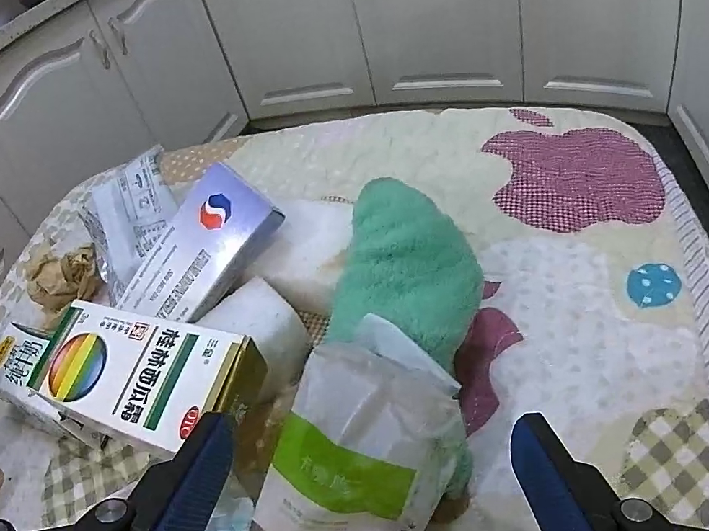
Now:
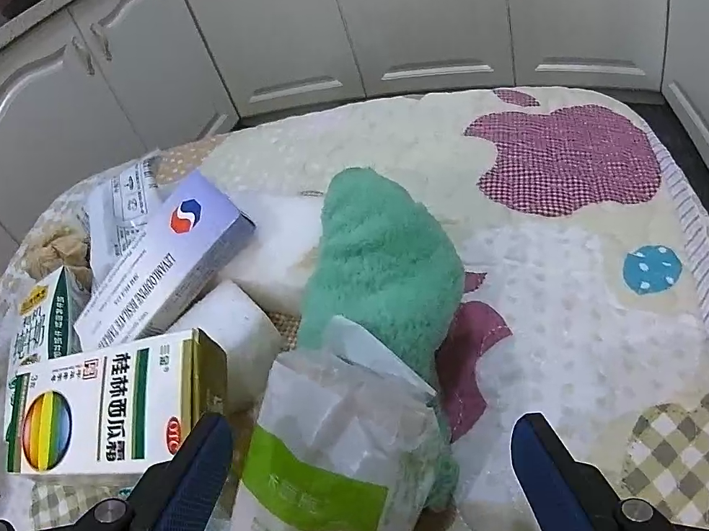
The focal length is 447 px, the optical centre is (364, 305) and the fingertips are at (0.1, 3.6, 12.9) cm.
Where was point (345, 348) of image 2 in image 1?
[377, 343]
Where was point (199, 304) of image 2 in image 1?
[230, 298]
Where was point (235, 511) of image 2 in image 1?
[263, 493]
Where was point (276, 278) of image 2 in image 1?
[307, 276]
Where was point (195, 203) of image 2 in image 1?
[223, 198]
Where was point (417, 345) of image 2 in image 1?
[441, 344]
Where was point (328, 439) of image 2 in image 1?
[362, 424]
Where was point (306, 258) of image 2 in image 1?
[335, 259]
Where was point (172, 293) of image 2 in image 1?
[211, 288]
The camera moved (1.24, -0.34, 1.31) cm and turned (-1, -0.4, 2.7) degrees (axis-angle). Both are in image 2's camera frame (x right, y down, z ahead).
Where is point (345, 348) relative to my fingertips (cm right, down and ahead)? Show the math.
In image 1: (377, 343)
Lens distortion: small
Corrected for the turn = (377, 343) rotated by (1, 0.4, -2.7) degrees = (382, 334)
Disparity in x = 382 - 345 = 37 px
Pixels from centre = 382 - 364 = 18 px
Depth = (focal length * move right - pixels from centre * move ahead) / disparity = (447 * 1.24 - 18 * 1.31) / 37 = (554.28 - 23.58) / 37 = 530.7 / 37 = 14.3 cm
Right of the camera = (x - centre x) * depth / focal length = (345 - 364) * 14.3 / 447 = -0.6 cm
Down from the camera = (y - centre y) * depth / focal length = (348 - 305) * 14.3 / 447 = 1.4 cm
Offset = (right, down, depth) - fingertips = (-0.6, 1.4, 14.3) - (0.1, 3.6, 12.9) = (-0.7, -2.2, 1.4) cm
Between the fingers? no
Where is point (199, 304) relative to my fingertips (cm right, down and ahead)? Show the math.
In image 1: (230, 298)
Lens distortion: too large to triangulate
Estimated depth ~ 19.5 cm
Right of the camera ~ -7.6 cm
Down from the camera ~ -0.1 cm
Offset = (right, down, depth) - fingertips = (-7.6, -0.1, 19.5) - (0.1, 3.6, 12.9) = (-7.7, -3.7, 6.6) cm
Between the fingers? no
